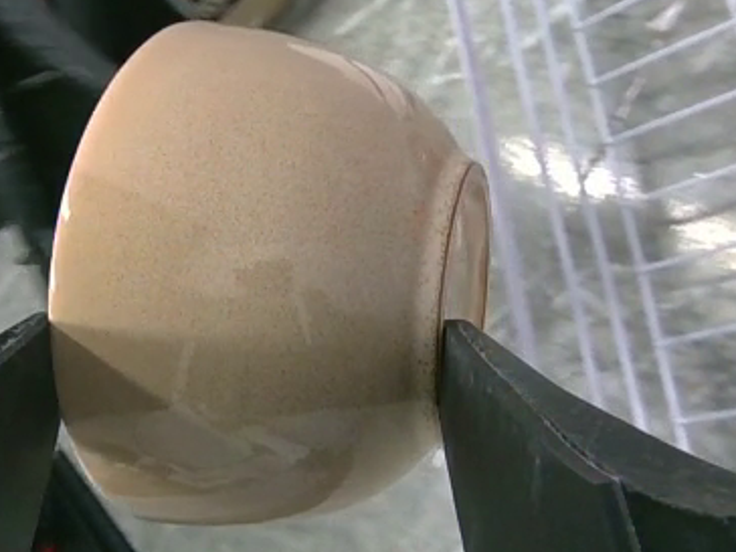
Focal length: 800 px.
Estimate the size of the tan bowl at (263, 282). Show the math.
True span ≈ 9.6 cm
Opposite edges: (236, 521), (302, 41)
Span in the image = √((302 - 236)² + (521 - 41)²) = 485 px
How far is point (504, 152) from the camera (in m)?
0.403
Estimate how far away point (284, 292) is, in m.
0.134
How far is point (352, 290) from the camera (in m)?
0.137
